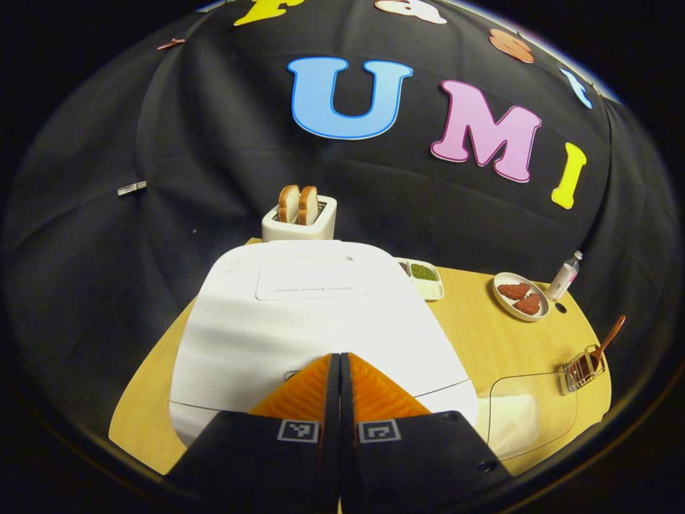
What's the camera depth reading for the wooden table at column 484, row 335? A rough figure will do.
16 inches
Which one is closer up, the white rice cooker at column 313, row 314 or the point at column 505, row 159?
the white rice cooker at column 313, row 314
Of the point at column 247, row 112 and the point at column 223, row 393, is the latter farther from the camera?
no
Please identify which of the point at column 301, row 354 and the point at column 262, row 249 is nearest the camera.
the point at column 301, row 354
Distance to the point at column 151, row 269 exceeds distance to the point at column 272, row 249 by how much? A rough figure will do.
13 inches
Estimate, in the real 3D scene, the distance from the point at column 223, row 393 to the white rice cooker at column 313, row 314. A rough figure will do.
4 inches
